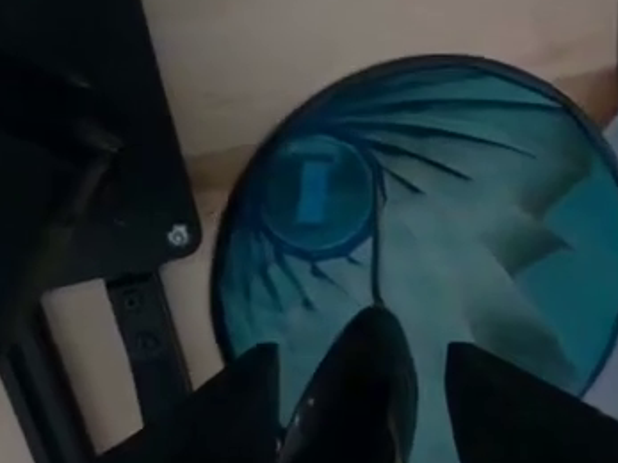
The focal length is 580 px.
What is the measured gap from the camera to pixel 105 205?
0.23m

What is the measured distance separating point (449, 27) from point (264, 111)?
9.0 centimetres

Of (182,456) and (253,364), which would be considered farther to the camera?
(253,364)

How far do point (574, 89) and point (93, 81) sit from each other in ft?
0.70

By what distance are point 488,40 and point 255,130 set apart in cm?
11.3

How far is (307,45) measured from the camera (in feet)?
0.83

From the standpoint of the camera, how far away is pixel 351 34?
0.835ft

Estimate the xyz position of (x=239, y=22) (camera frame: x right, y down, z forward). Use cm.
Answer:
(-2.9, -8.7, 24.6)

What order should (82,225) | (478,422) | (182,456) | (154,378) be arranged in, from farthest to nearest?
(154,378) → (82,225) → (478,422) → (182,456)

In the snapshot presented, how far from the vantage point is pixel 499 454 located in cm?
8.0

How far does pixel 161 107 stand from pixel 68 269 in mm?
74

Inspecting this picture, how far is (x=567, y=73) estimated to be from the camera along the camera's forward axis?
0.27 meters

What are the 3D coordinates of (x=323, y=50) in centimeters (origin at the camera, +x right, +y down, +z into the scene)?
(0.6, -7.8, 25.4)

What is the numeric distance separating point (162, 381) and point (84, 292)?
55mm

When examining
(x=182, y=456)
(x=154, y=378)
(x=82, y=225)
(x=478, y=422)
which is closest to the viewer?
(x=182, y=456)

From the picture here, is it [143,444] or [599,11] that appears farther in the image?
[599,11]

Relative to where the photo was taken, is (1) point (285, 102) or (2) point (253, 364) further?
(1) point (285, 102)

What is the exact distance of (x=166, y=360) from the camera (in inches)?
9.97

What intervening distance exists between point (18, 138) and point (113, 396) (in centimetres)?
19.5

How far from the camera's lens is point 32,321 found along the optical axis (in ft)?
0.83

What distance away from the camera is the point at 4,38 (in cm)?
20.8

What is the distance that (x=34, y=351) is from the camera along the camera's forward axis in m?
0.25

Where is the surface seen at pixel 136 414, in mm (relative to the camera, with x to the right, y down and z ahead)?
(-85, 90, 279)
